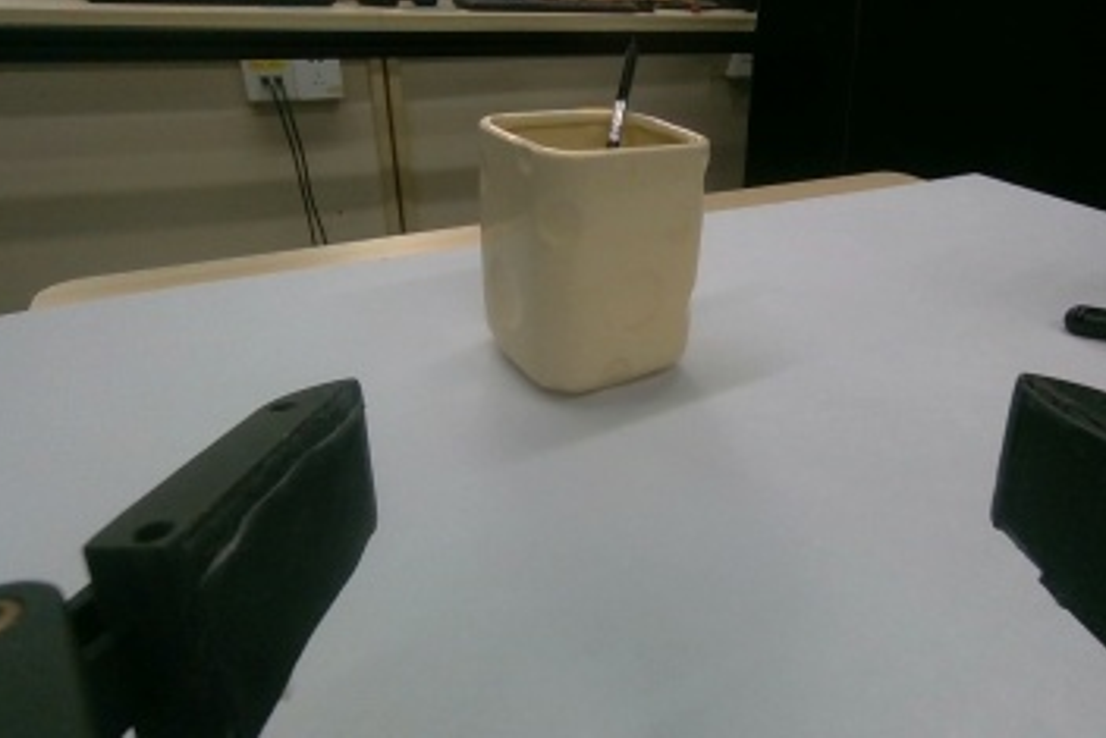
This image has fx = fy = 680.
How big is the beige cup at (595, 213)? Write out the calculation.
True size ≈ 13.4 cm
Edges: (595, 111), (595, 387)
Apparent size = 387 - 111 = 276 px
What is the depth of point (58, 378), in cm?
30.0
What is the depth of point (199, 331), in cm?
34.3
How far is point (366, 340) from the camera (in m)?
0.343
